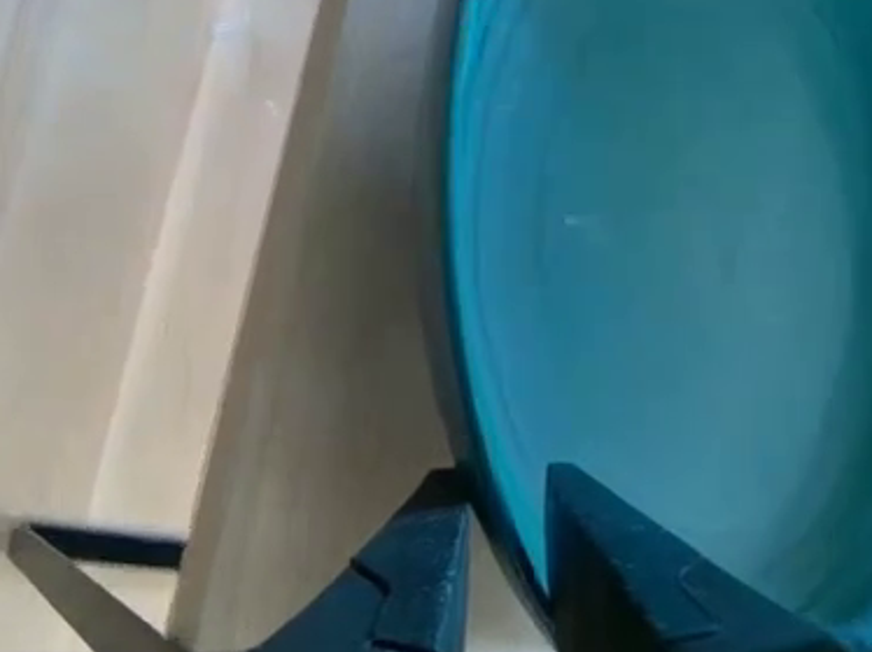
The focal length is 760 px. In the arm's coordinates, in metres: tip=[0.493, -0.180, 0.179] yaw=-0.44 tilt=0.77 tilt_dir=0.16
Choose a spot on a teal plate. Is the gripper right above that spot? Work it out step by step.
Teal plate: pixel (735, 241)
Going straight down, the gripper lands at: (381, 482)
Error right in the image ≈ 0.079 m
Error up in the image ≈ 0.050 m
Image right, in the arm's axes = (cos(yaw), sin(yaw)) = (cos(-0.44), sin(-0.44)) = (0.905, -0.426)
Image up, in the arm's axes = (-sin(yaw), cos(yaw)) = (0.426, 0.905)
Move = error right × image right + error up × image up = 0.079 × (0.905, -0.426) + 0.050 × (0.426, 0.905) = (0.093, 0.012) m
Goal = tip + move = (0.493, -0.180) + (0.093, 0.012) = (0.586, -0.168) m
Length of the move = √(0.093² + 0.012²) = 0.094 m
Lined up (within 0.02 m)? 0.094 ≥ 0.02, so no
